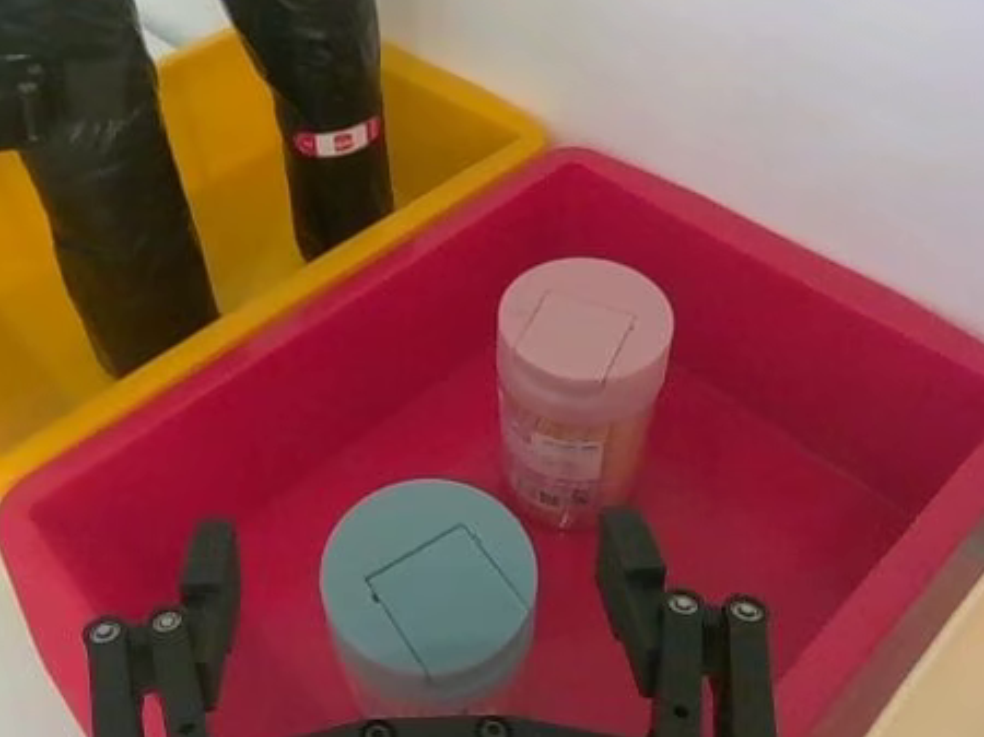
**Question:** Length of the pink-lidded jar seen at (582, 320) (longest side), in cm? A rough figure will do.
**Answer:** Best guess, 9 centimeters.

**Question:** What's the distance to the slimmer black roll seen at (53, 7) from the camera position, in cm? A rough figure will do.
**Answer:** 23 centimeters, roughly.

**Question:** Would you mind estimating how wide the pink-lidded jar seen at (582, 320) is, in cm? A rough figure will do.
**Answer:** roughly 4 centimeters

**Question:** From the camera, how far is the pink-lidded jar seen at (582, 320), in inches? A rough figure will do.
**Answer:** About 10 inches.

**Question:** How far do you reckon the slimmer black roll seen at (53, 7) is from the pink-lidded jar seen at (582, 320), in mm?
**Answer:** I'd say 170 millimeters.

